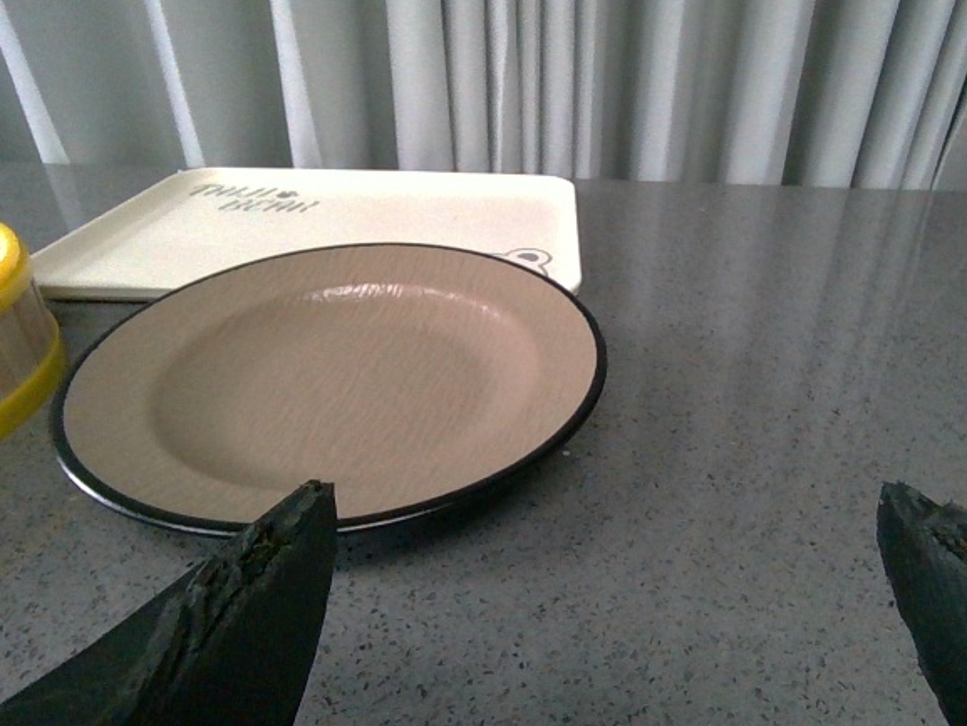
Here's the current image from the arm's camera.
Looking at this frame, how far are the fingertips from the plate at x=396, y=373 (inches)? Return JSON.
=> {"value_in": 9.1}
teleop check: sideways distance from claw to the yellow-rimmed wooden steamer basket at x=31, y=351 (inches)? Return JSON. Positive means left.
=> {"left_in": 10.1}
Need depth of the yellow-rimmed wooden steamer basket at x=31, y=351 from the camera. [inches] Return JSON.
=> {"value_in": 12.8}
